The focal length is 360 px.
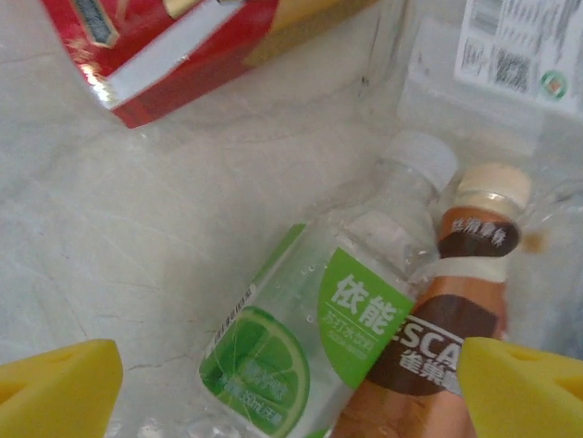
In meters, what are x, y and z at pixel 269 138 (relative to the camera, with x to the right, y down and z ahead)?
(-0.011, -0.042, 0.189)

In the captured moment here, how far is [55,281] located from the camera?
173 mm

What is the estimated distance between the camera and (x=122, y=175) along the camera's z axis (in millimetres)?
178

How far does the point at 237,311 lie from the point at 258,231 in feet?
0.168

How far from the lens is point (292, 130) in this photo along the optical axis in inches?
7.52

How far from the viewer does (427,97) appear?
15.3cm

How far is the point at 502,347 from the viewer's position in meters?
0.082

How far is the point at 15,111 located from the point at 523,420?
223 mm

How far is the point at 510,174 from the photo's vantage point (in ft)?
0.581

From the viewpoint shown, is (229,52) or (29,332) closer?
(229,52)

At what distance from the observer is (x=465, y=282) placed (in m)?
0.156

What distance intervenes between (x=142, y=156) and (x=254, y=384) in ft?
0.394

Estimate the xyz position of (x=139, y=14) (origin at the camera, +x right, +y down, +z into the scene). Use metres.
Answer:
(-0.050, -0.067, 0.118)

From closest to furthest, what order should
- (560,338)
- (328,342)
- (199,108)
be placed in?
1. (328,342)
2. (199,108)
3. (560,338)

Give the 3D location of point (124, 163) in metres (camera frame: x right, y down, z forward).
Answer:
(-0.083, -0.027, 0.178)

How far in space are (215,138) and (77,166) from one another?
0.068 metres

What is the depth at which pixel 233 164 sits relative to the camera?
186mm

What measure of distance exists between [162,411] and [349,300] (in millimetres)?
117

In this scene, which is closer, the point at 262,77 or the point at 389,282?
the point at 389,282

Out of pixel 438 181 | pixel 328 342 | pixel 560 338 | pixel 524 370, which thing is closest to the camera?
pixel 524 370

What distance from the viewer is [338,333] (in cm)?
13.5

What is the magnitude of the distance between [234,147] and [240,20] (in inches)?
2.61

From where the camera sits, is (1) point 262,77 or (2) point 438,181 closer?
(2) point 438,181
